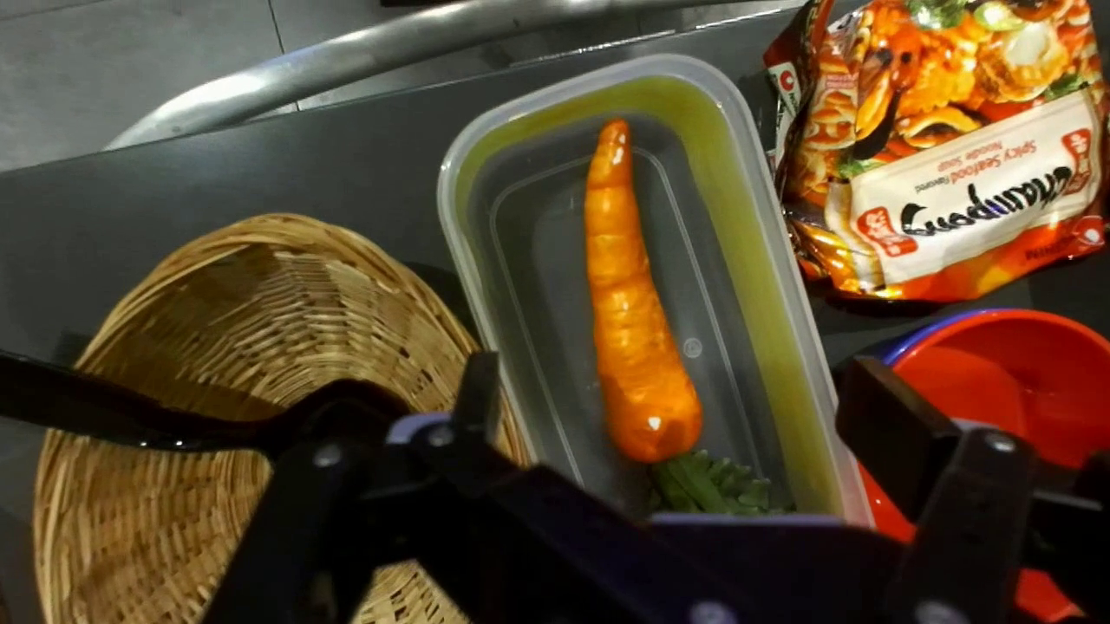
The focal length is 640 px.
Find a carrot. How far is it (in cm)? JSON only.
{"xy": [653, 406], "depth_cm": 25.4}
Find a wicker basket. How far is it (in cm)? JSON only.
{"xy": [279, 308], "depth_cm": 25.0}
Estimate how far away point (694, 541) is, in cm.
9.0
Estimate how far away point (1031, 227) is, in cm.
26.8
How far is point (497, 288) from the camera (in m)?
0.282
